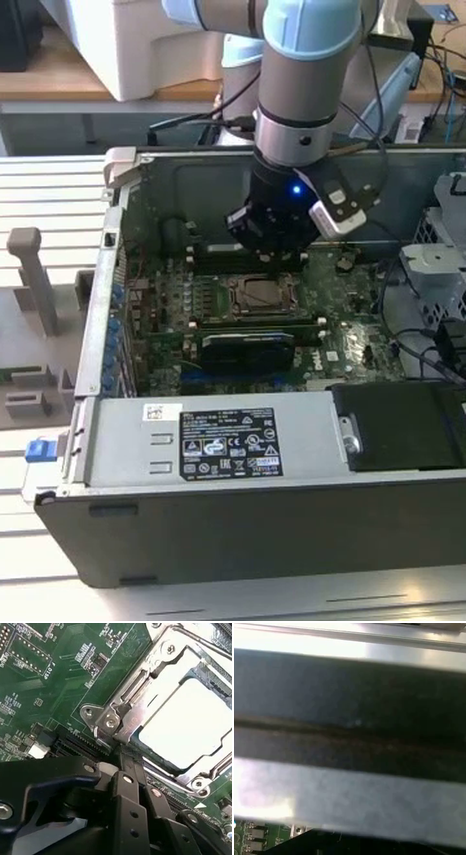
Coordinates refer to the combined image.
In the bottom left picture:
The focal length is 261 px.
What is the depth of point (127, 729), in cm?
14.6
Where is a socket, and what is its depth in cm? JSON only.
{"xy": [114, 718], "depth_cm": 14.3}
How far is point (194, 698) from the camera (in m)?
0.134
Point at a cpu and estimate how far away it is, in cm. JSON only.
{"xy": [188, 723], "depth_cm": 14.2}
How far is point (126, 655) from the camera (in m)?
0.131
